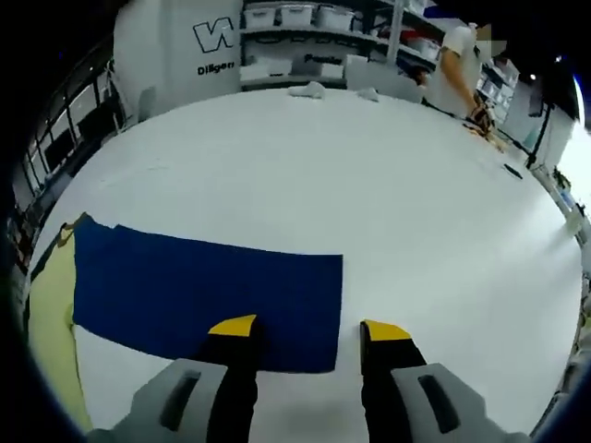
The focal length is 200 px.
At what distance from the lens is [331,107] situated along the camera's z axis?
435 mm

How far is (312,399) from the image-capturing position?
83 mm

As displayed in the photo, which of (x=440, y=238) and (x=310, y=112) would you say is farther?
(x=310, y=112)

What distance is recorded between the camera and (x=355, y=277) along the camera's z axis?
0.449ft

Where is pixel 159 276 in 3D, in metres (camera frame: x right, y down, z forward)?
(-0.123, 0.037, 0.126)

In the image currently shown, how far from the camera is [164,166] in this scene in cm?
24.4

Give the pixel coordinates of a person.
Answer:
(457, 69)

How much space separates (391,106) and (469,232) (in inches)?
23.22

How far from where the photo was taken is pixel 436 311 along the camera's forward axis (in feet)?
0.379

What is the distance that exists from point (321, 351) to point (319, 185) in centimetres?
16.1

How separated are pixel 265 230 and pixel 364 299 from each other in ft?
0.318

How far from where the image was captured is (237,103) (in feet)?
1.578

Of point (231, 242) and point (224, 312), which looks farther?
point (231, 242)

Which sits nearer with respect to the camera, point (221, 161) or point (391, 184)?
point (391, 184)

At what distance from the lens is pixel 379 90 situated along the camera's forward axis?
0.770 meters

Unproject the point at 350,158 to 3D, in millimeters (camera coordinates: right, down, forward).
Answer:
(60, -101, 249)

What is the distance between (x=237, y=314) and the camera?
0.117 meters

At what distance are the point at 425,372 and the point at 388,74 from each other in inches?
46.56
